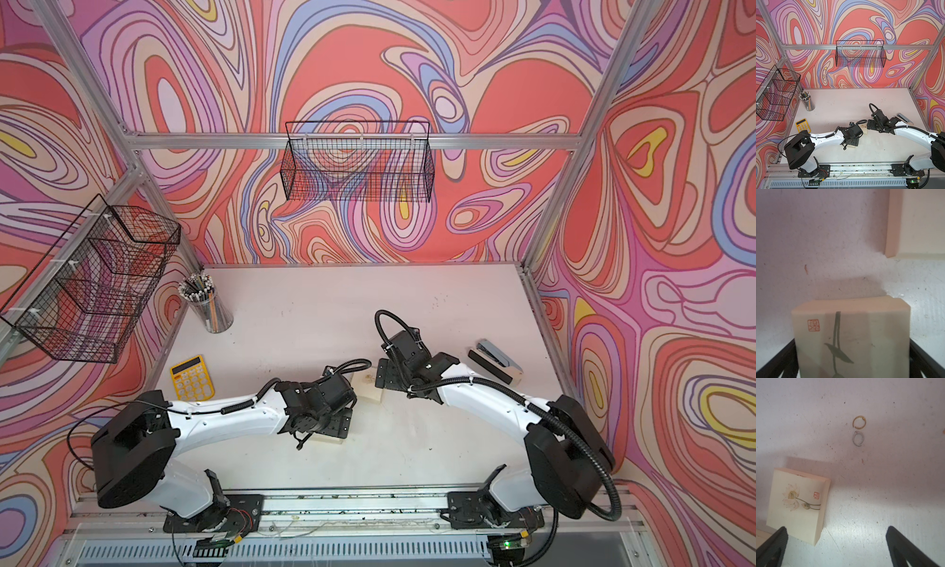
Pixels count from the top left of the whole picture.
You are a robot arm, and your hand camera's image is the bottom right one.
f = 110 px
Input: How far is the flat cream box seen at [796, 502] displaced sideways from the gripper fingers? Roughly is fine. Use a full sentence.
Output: For the fingers to line up with the flat cream box seen at [796, 502], the hand should shift 6 centimetres to the left.
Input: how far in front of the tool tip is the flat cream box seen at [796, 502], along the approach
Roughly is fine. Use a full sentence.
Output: Moving straight along its axis, the tool tip reaches the level of the flat cream box seen at [796, 502] after 6 centimetres.
